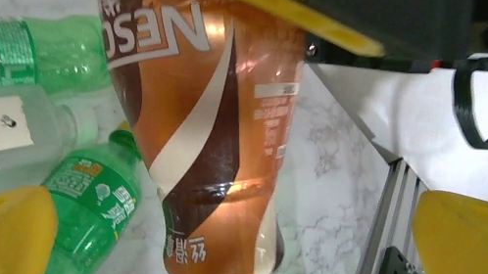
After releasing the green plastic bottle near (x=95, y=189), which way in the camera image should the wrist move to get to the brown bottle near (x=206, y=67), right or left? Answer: Right
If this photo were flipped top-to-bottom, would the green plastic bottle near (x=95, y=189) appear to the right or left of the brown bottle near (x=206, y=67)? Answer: Left
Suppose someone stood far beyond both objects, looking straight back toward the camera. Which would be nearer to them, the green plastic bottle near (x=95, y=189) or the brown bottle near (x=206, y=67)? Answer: The green plastic bottle
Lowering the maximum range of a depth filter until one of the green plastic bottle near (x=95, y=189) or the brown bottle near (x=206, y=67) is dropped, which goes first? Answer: The green plastic bottle
